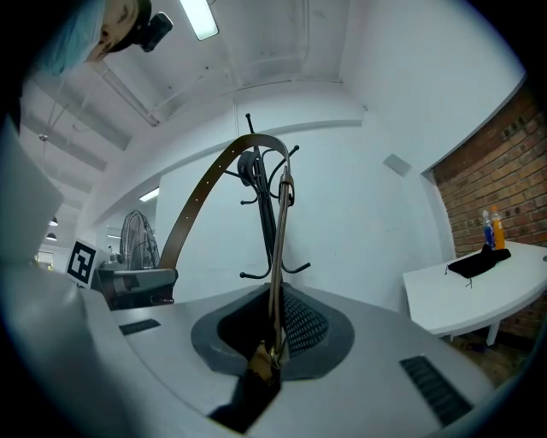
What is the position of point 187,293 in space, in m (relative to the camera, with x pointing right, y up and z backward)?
(-0.742, -0.636, -0.872)

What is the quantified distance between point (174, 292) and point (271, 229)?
115.3 centimetres

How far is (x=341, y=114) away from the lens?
1025 mm

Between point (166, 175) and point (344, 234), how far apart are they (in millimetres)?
1869

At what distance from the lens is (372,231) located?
0.812 metres

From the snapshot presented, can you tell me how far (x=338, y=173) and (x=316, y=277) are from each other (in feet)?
2.635

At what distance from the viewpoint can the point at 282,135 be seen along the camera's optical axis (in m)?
1.080

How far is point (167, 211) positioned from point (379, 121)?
232.9 cm

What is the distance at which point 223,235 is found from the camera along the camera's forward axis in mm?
940

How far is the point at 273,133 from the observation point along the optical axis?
1.098 m

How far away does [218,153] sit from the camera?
1.122m

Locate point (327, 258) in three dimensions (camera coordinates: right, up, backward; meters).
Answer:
(0.352, -0.273, -0.818)

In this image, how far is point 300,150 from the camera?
102.0cm

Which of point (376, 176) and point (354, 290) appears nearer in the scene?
point (354, 290)

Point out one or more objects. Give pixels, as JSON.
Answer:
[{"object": "strap", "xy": [206, 192]}]

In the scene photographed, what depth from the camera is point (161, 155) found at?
1224 mm

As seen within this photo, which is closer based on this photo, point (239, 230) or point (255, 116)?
point (239, 230)

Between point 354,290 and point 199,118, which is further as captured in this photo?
point 199,118
